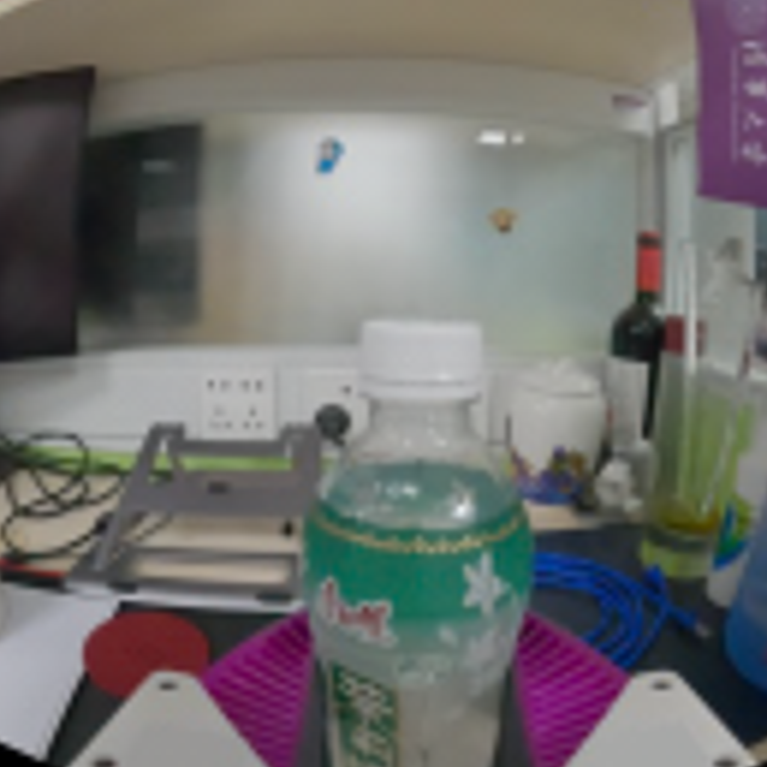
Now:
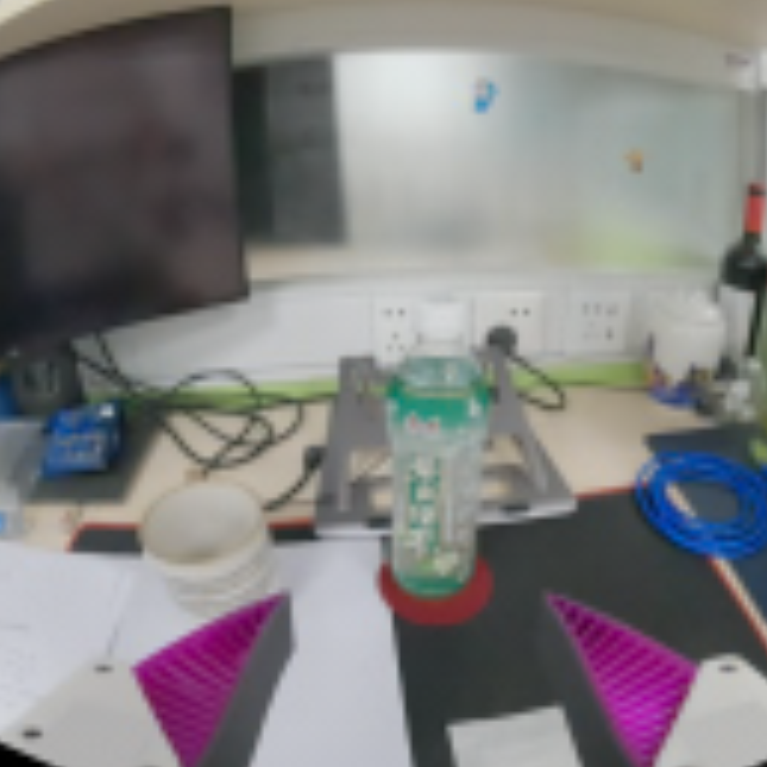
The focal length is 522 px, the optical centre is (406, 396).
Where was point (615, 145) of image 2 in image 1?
[477, 206]
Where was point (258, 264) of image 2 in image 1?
[103, 327]
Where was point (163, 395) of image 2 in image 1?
[12, 448]
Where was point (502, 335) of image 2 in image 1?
[331, 415]
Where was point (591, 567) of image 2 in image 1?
hidden
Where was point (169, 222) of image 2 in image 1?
[16, 269]
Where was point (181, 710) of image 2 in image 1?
on the gripper
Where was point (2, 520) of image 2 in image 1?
out of view
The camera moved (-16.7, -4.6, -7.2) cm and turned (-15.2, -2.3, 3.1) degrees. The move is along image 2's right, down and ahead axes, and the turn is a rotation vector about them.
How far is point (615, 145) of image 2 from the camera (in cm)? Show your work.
Same point in image 1: (477, 206)
Lens distortion: too large to triangulate
Depth by eye ~ 53.3 cm
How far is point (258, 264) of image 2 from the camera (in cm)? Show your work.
Same point in image 1: (103, 327)
Lens distortion: too large to triangulate
Depth by eye ~ 57.7 cm
